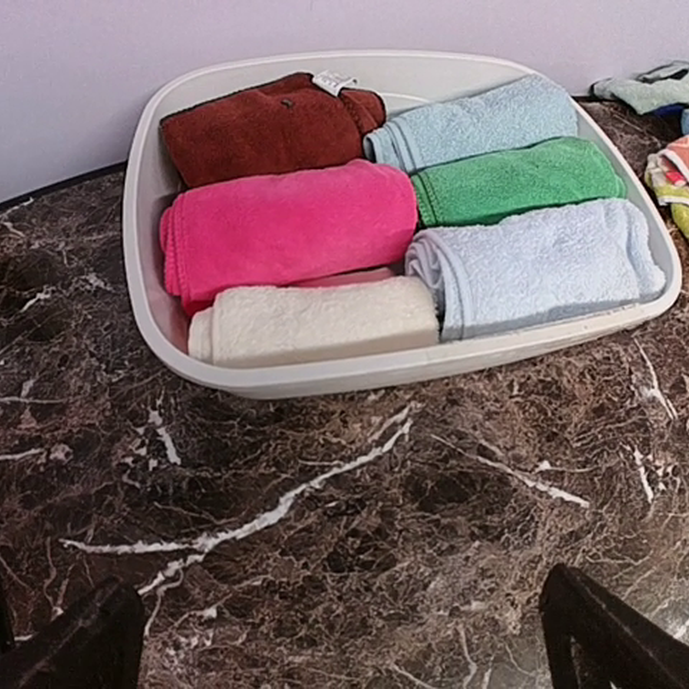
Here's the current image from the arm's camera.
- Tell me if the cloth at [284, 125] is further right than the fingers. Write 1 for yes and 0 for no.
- 0
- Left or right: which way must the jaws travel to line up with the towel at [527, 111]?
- right
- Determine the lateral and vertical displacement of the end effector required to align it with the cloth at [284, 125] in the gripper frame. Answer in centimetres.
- 3.8cm left; 9.8cm up
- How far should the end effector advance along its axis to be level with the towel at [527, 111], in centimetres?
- 32.1cm
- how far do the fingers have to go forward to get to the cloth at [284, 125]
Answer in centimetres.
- 29.6cm
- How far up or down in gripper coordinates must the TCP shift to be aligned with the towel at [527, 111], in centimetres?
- 11.9cm up
